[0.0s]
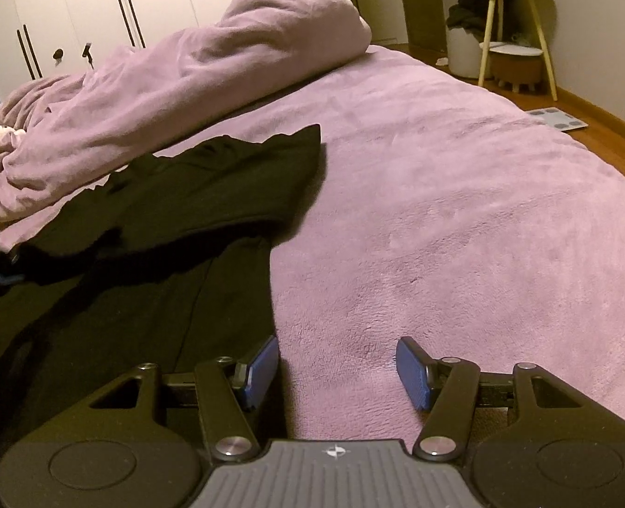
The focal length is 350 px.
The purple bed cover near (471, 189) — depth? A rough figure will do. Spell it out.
twenty-two centimetres

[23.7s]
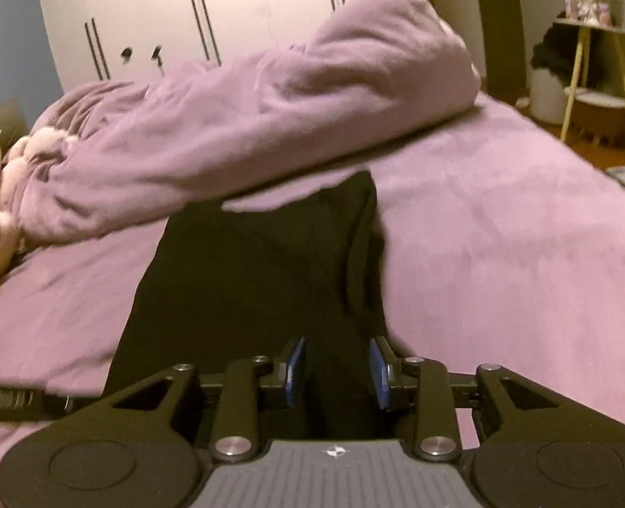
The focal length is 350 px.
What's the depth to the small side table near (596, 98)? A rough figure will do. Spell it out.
one hundred twenty-one centimetres

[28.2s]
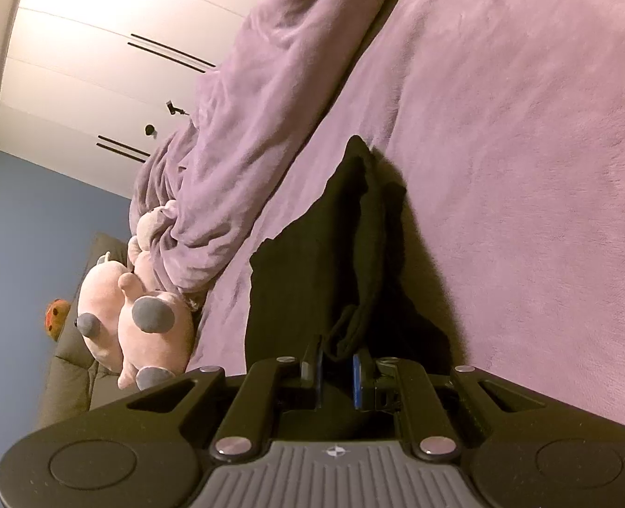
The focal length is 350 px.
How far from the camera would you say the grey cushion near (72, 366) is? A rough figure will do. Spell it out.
one hundred thirty-one centimetres

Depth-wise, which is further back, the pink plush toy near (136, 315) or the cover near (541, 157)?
the pink plush toy

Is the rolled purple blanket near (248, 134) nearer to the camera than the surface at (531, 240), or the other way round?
the surface at (531, 240)

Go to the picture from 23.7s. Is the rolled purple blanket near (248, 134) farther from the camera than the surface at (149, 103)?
nope

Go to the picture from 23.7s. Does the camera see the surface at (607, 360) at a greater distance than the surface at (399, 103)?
nope

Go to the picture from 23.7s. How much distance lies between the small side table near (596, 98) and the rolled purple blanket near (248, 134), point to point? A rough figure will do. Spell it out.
one hundred eighty-six centimetres

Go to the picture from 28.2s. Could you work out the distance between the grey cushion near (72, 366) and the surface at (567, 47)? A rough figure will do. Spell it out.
one hundred eighty-eight centimetres

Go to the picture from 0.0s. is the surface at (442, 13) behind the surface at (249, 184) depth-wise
yep

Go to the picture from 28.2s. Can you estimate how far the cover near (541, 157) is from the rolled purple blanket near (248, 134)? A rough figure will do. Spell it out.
fifty centimetres

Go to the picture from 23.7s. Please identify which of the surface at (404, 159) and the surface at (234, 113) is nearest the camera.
the surface at (404, 159)

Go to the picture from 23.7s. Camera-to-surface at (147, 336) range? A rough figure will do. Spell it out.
twenty-two centimetres

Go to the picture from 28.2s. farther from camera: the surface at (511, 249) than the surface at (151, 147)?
nope

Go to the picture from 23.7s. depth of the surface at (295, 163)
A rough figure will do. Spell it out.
forty-six centimetres

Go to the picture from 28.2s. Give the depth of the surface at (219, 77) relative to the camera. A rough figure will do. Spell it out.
sixty-three centimetres

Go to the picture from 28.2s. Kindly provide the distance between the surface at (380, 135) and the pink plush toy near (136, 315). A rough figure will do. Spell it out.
seventy centimetres

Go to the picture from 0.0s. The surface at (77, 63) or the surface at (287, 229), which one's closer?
the surface at (287, 229)

